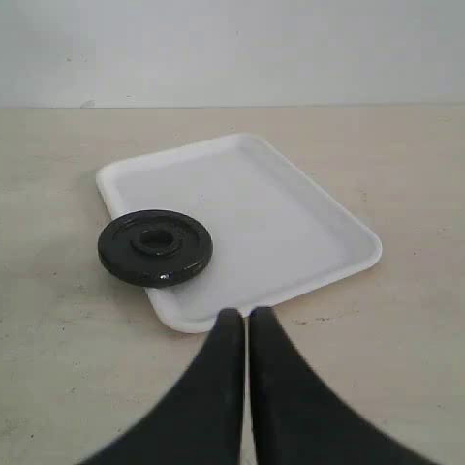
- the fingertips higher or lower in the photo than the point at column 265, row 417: higher
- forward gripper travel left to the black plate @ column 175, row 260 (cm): 24
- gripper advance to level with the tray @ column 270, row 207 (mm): 342
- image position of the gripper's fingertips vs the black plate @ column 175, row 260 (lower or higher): lower
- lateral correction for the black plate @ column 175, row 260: left
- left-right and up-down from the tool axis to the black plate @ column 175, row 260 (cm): 5 to the left, then 10 down
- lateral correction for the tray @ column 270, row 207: right
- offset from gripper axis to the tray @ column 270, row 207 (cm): 3 to the right, then 9 down
